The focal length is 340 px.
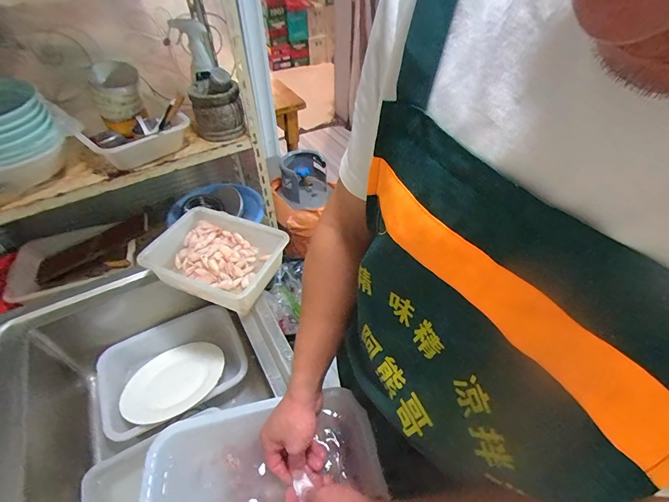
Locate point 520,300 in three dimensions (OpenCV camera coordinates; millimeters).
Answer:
(118, 31, 218)

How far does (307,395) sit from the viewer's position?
0.487m

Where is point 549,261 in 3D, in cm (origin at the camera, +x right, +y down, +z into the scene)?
(12.5, 0.6, 20.0)

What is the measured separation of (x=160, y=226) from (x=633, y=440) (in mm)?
1348

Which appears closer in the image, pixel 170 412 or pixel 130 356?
pixel 170 412

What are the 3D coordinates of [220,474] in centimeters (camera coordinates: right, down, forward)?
(-17.5, 34.4, 53.1)

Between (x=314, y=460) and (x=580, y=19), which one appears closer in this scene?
(x=580, y=19)

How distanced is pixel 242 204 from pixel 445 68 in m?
1.122

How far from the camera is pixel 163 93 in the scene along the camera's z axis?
3.431 ft

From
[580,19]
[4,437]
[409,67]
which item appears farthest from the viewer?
[4,437]

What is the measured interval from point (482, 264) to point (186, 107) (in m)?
1.100

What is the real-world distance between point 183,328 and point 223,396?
21.9 cm

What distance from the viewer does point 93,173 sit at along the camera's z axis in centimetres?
85.1

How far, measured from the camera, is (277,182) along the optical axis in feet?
4.877

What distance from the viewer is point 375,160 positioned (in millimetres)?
299

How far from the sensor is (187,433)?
53.9 centimetres

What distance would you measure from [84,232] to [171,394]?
63.1 cm

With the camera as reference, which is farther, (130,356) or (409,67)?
(130,356)

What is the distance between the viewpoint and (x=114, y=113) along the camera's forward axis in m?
0.889

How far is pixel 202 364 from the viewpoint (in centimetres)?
89.3

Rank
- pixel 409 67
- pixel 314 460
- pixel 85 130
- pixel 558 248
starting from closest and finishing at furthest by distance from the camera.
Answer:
pixel 558 248 < pixel 409 67 < pixel 314 460 < pixel 85 130

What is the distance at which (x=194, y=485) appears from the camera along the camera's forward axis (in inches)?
20.13

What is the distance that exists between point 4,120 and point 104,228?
1.642 ft
